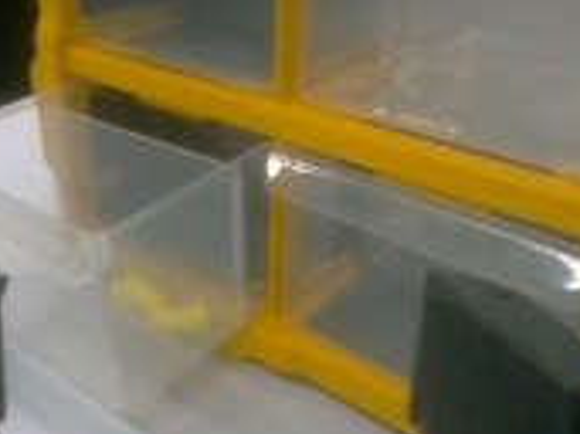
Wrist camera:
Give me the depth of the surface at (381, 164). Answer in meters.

0.252 meters

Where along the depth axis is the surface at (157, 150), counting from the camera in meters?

0.293 meters

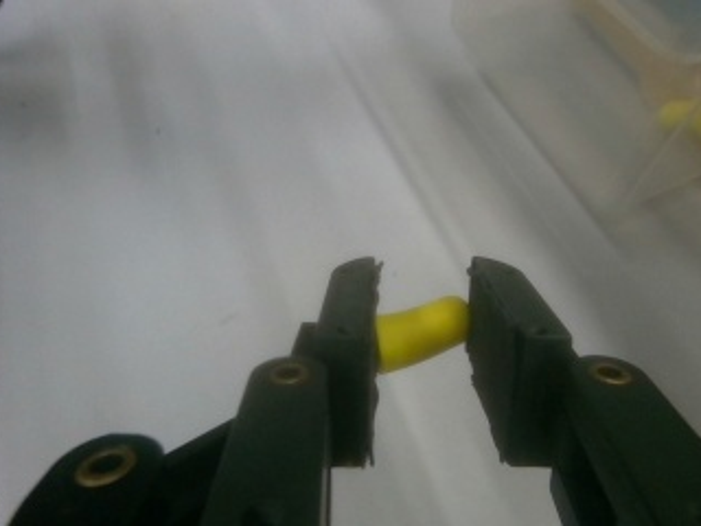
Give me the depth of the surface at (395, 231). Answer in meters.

0.186 meters

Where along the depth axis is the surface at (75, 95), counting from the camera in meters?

0.235 meters

